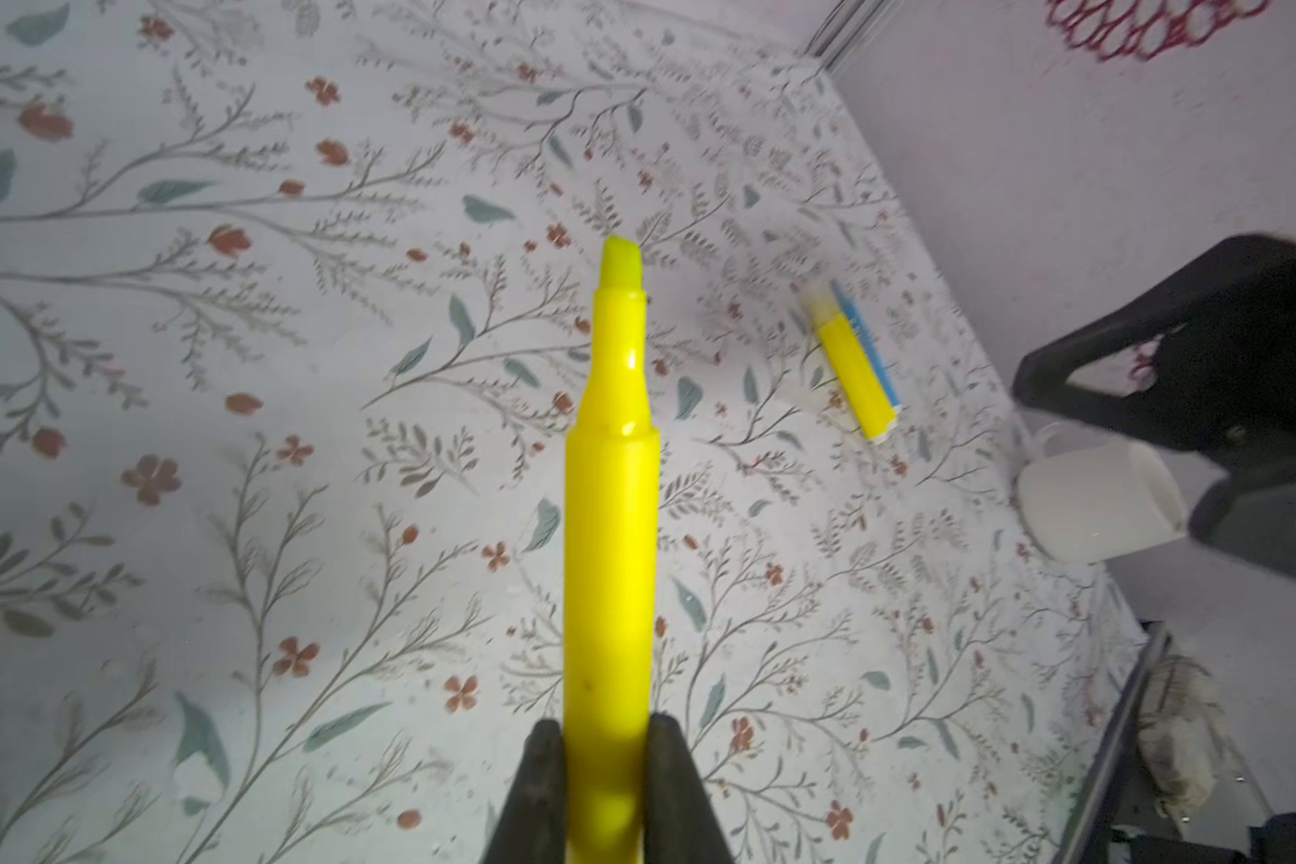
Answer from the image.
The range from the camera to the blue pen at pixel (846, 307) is 0.422 meters.
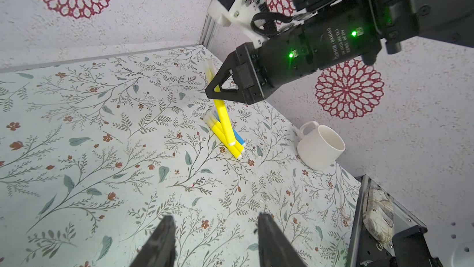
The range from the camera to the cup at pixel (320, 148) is 0.499 meters.
